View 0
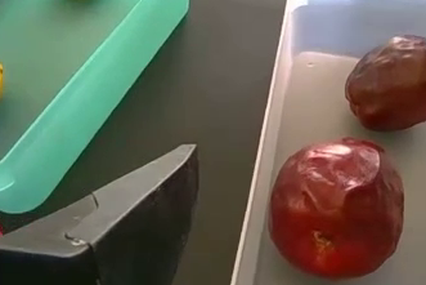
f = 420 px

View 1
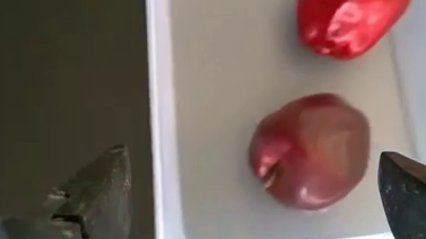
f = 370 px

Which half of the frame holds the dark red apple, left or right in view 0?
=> right
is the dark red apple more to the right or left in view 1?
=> right
